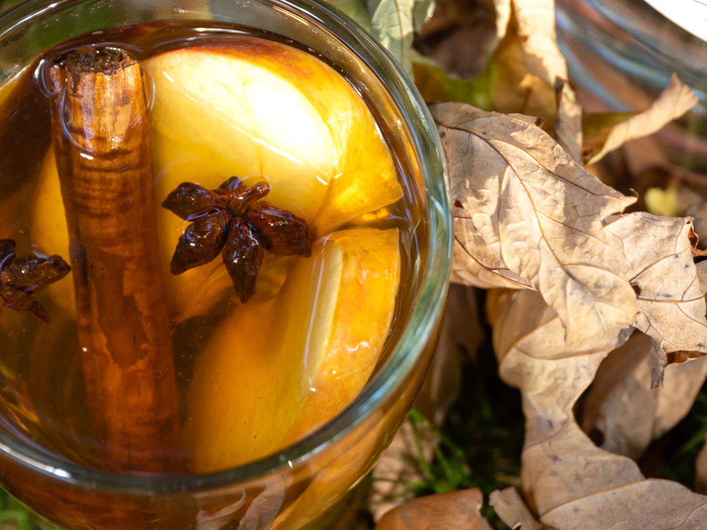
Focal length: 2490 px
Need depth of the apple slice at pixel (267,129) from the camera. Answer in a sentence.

The distance from the camera to the apple slice at pixel (267,129) is 407 mm.

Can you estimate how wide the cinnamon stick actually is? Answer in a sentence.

Edge to edge, the cinnamon stick spans 14 mm.

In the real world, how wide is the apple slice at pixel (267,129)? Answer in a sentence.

A grasp on the apple slice at pixel (267,129) requires a jaw opening of about 37 mm.

